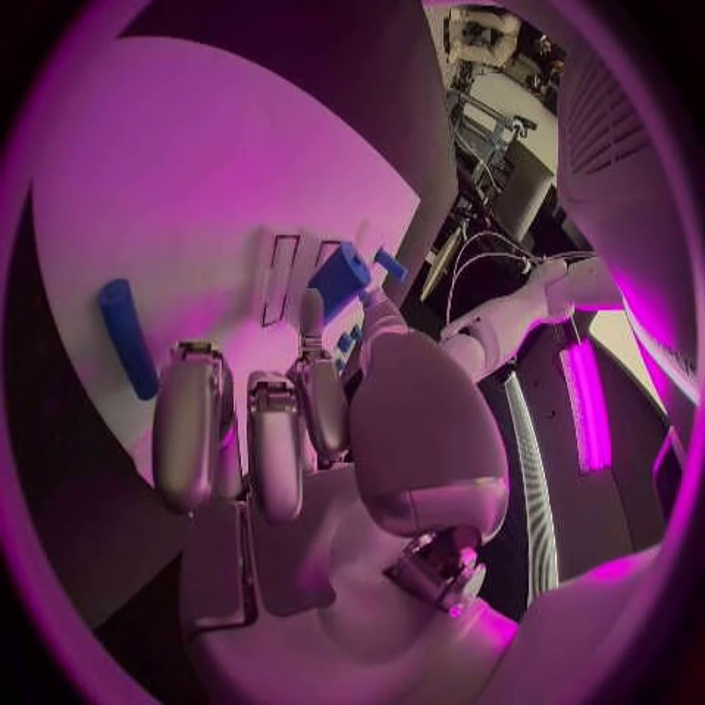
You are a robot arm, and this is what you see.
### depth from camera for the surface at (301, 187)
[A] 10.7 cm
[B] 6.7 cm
[A] 10.7 cm

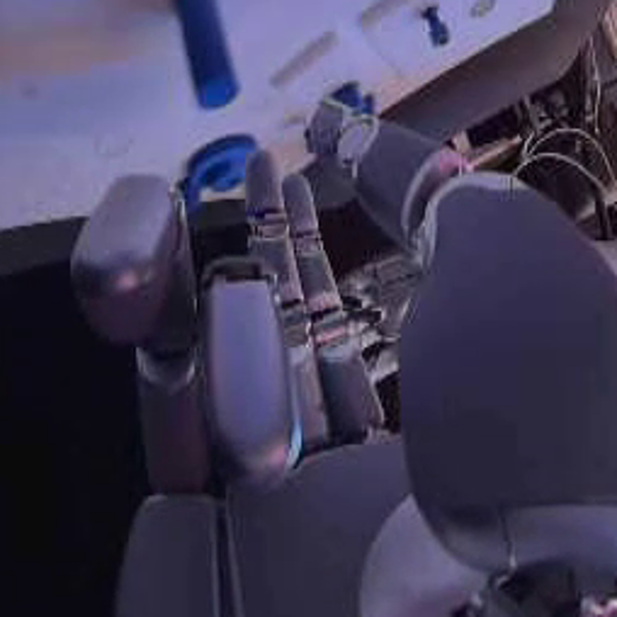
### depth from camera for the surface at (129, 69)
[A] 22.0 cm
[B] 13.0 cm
[B] 13.0 cm

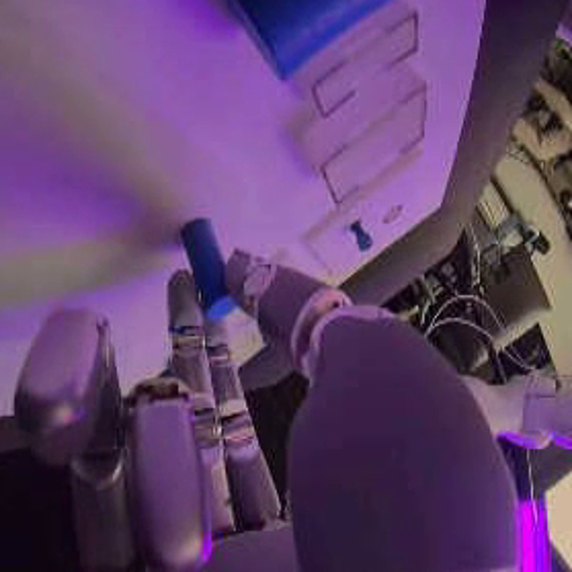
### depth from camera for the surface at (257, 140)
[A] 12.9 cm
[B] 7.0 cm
[A] 12.9 cm

